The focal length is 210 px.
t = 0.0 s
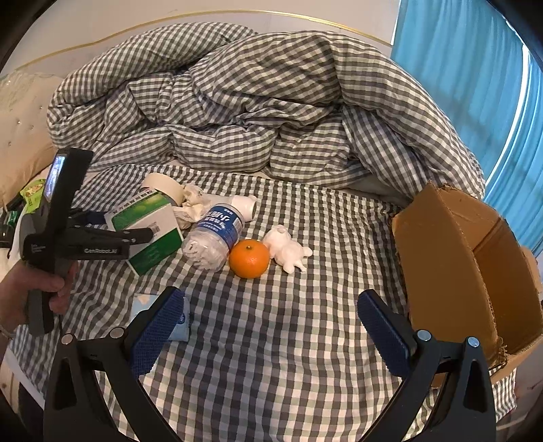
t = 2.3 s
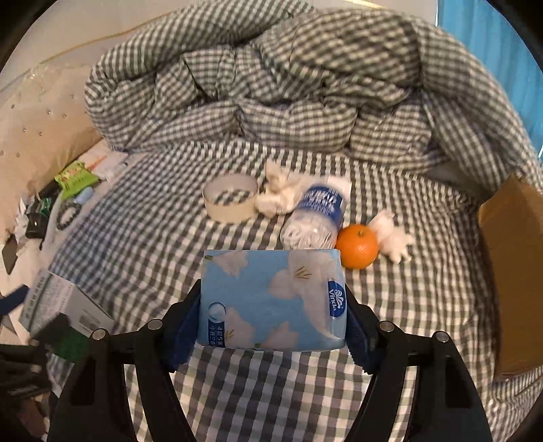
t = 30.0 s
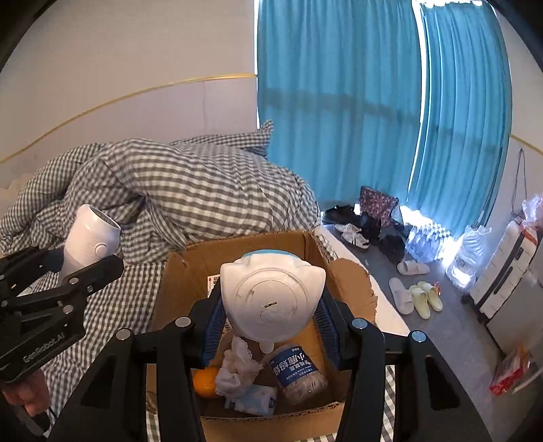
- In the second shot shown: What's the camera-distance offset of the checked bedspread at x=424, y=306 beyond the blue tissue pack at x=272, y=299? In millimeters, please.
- 102 mm
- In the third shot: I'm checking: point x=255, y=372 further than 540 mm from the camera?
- nope
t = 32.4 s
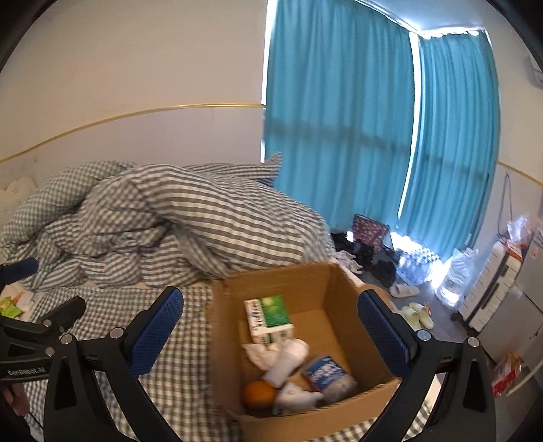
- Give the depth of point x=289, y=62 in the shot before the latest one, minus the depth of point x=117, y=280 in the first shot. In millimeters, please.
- 845 mm
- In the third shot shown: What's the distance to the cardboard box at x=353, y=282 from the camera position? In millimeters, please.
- 245 mm
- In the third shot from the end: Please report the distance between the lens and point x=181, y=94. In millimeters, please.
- 387 mm
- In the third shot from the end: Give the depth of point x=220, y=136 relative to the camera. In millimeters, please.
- 440 mm
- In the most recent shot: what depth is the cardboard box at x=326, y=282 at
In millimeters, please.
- 447 mm
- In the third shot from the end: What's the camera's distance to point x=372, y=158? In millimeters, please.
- 372 mm
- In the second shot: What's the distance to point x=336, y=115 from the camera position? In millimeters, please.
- 358 mm
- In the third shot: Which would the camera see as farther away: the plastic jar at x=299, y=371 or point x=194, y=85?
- point x=194, y=85
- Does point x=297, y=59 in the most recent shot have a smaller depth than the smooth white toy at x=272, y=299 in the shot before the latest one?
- nope
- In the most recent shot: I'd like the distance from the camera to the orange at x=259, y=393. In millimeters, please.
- 266 mm
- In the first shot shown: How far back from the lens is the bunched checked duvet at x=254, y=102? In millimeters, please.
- 374 mm
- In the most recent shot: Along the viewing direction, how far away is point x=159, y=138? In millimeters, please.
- 1130 mm
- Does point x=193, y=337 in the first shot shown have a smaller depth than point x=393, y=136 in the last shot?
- yep
